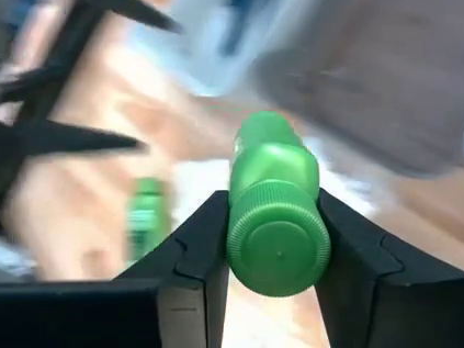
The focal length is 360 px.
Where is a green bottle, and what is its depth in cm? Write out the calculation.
Position in the image: (147, 216)
Opposite edges: (127, 221), (169, 221)
Size in the image = 169 - 127 = 42 px
Real size ≈ 4.1 cm
Depth = focal length × real size / size in the image = 360 × 4.1 / 42 = 35.1 cm
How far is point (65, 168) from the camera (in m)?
0.469
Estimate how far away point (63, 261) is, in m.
0.435
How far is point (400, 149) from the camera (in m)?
0.262
